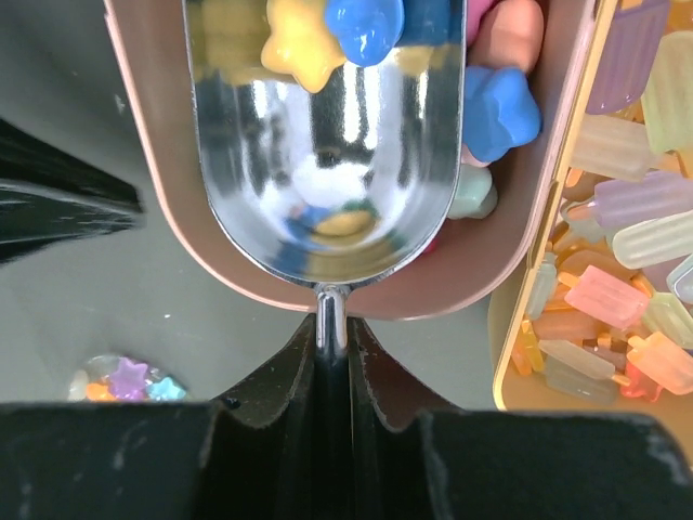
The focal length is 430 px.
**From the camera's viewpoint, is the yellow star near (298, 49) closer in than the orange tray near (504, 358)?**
Yes.

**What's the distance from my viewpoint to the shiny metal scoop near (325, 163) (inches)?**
3.8 in.

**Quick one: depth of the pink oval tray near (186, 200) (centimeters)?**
12.6 cm.

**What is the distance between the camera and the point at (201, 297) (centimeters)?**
20.4 cm.

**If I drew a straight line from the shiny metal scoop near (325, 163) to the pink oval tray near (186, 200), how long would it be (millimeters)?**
52 mm.

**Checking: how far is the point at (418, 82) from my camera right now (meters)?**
0.091 m.

